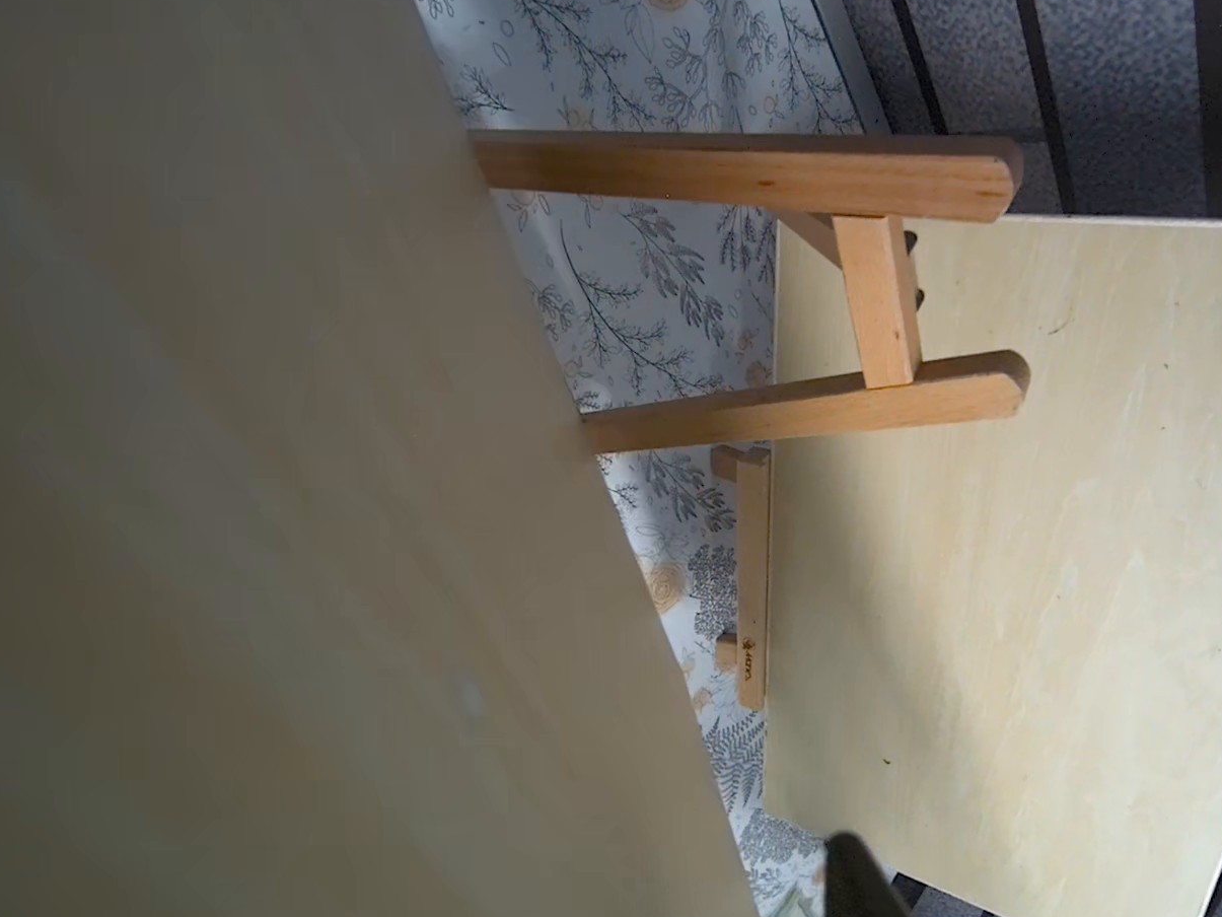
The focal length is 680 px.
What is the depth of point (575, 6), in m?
0.355
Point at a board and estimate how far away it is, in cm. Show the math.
Position in the image: (1050, 583)
Edge pixels: (916, 877), (1160, 222)
Apparent span = √((1160 - 916)² + (877 - 222)²) = 699 px
Real span ≈ 43.4 cm
Distance from the camera = focal length · real span / apparent span = 680 · 43.4 / 699 = 42.2 cm
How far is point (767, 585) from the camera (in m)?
0.481
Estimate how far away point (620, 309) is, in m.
0.418
